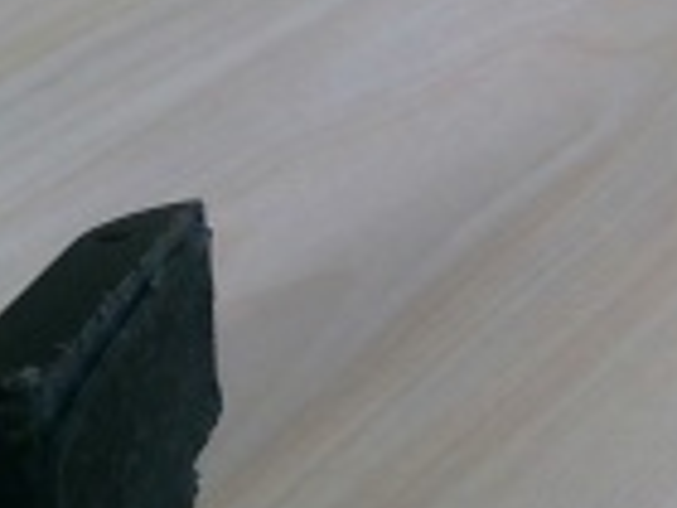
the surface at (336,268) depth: 231 millimetres
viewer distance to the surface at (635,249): 238 millimetres
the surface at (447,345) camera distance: 228 millimetres
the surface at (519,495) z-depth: 219 millimetres
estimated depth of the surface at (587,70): 252 millimetres
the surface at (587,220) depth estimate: 239 millimetres
